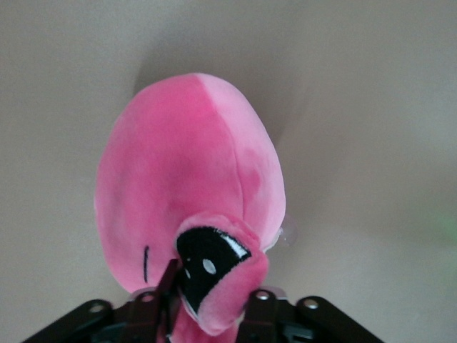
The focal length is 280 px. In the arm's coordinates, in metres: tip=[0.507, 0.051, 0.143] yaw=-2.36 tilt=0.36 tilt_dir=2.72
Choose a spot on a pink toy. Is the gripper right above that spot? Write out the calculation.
Pink toy: at (189, 191)
Going straight down, the gripper lands at: (212, 273)
Gap right in the picture ~ -0.010 m
Gap up in the picture ~ 0.042 m
Picture right, in the arm's axes = (cos(yaw), sin(yaw)) = (cos(-2.36), sin(-2.36)) = (-0.710, -0.704)
Picture up, in the arm's axes = (-sin(yaw), cos(yaw)) = (0.704, -0.710)
Move = gap right * picture right + gap up * picture up = -0.010 * (-0.710, -0.704) + 0.042 * (0.704, -0.710) = (0.037, -0.023) m
Goal = tip + move = (0.507, 0.051) + (0.037, -0.023) = (0.544, 0.028) m
Length of the move = sqrt(0.037**2 + (-0.023)**2) = 0.044 m
Lined up (within 0.02 m)? 0.044 >= 0.02, so no
